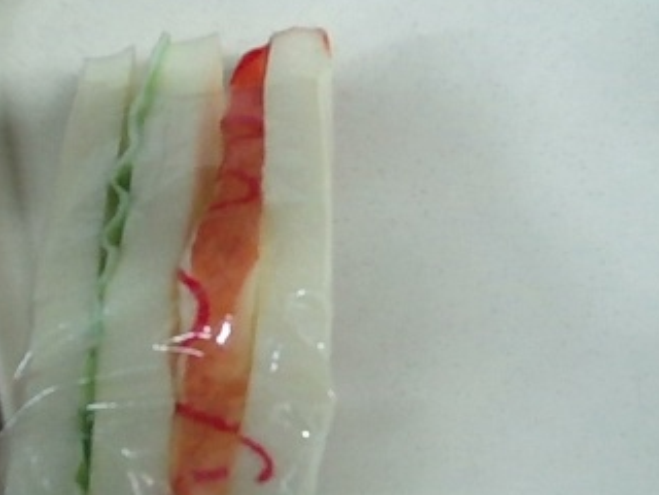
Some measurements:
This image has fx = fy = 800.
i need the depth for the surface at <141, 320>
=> 0.111 metres
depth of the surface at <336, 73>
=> 0.192 metres
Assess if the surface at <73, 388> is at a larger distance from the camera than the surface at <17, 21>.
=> no
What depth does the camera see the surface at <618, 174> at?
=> 0.200 metres
